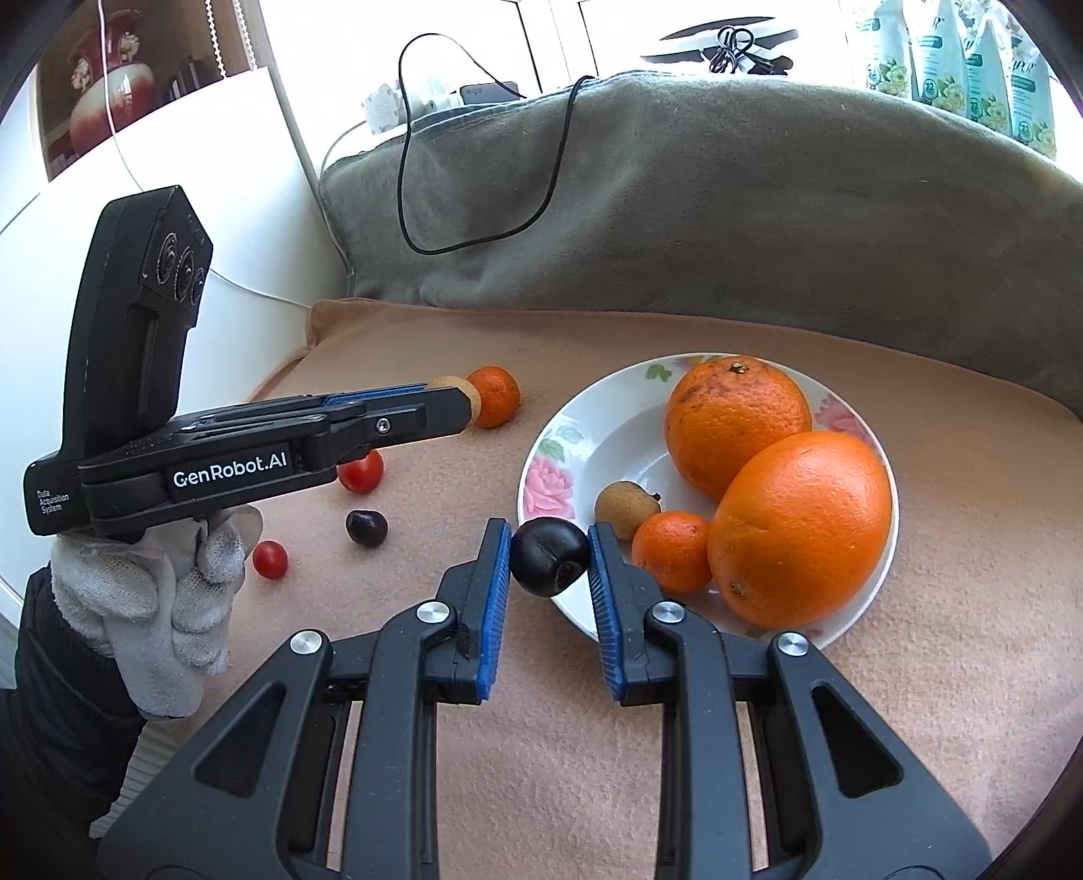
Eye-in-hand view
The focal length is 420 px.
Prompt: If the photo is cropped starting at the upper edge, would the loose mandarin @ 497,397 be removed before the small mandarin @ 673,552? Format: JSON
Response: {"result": "yes"}

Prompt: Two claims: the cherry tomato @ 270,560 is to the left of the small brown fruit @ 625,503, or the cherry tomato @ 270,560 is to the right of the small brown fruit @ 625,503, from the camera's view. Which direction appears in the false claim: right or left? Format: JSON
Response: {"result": "right"}

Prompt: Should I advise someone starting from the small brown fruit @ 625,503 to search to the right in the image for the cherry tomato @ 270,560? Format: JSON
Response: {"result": "no"}

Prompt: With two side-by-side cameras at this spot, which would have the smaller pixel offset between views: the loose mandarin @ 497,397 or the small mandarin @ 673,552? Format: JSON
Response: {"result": "the loose mandarin"}

